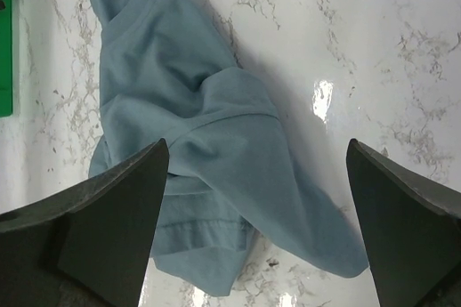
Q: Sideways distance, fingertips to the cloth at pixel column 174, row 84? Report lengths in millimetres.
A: left 76 mm
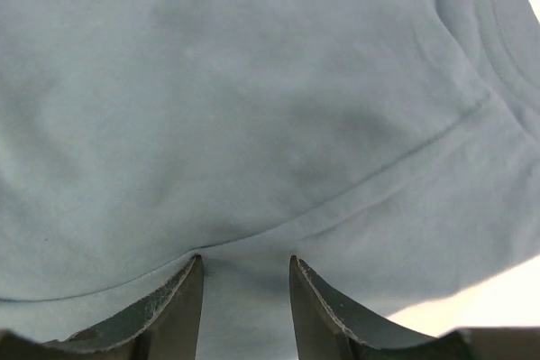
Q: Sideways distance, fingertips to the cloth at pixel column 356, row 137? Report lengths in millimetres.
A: right 49 mm
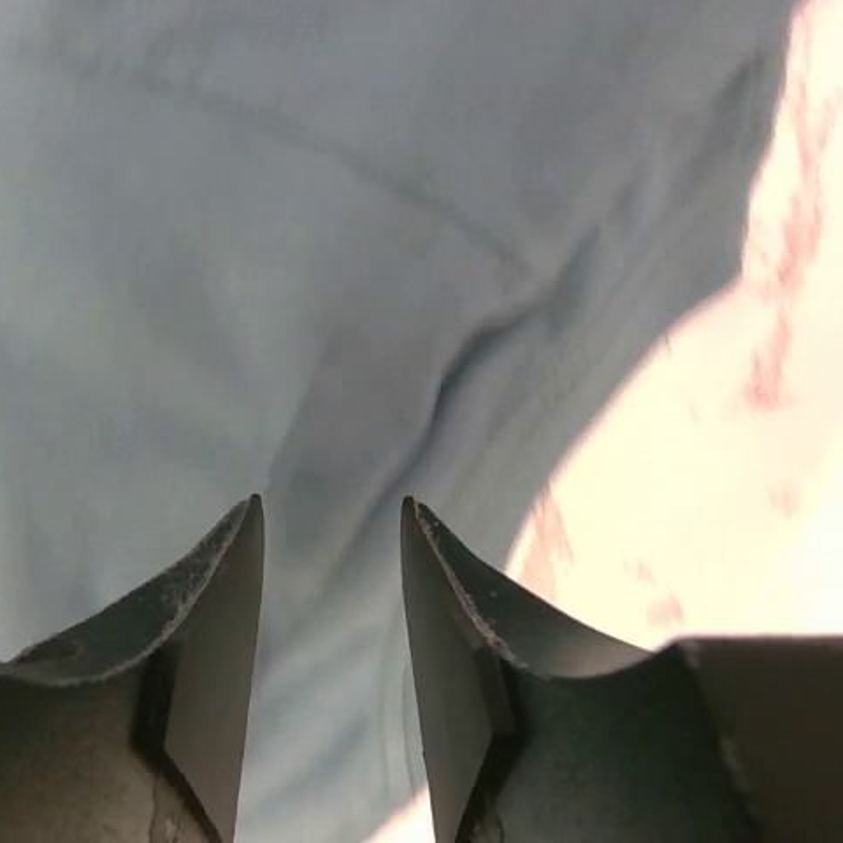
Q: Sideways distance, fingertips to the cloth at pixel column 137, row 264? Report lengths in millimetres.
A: left 42 mm
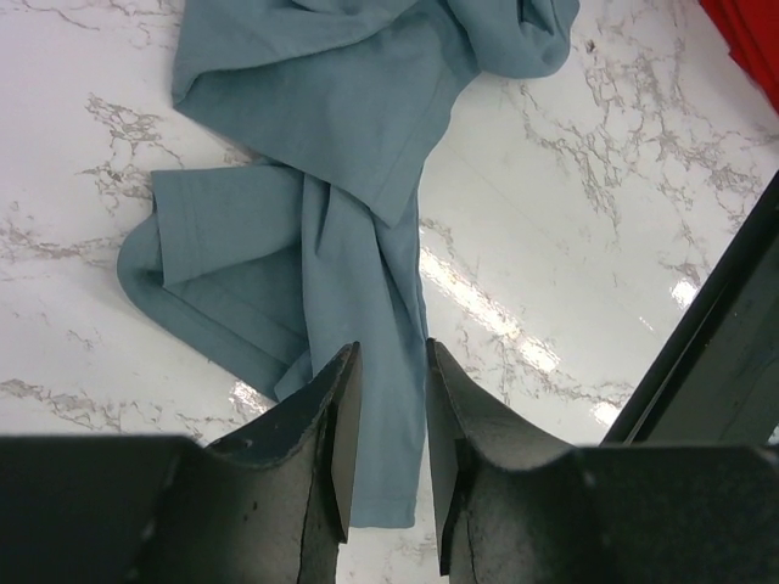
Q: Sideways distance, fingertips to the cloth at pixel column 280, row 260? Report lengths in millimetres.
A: left 81 mm
